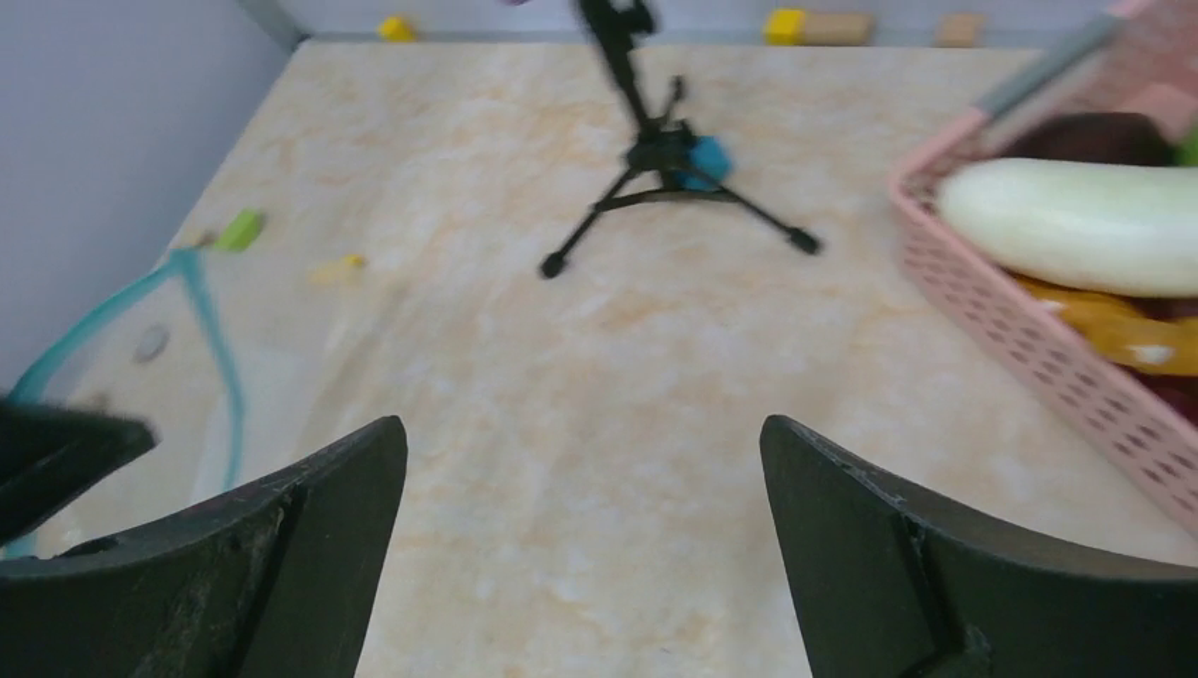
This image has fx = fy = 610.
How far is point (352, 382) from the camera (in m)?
0.498
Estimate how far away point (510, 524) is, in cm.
40.1
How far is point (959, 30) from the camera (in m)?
0.427
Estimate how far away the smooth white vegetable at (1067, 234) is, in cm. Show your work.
Actual size: about 5.4 cm
Edges: (1065, 285), (1072, 162)
Size in pixels = sqrt((1072 - 1065)^2 + (285 - 162)^2) = 123 px
Depth = focal length * actual size / size in pixels = 610 * 5.4 / 123 = 26.8 cm
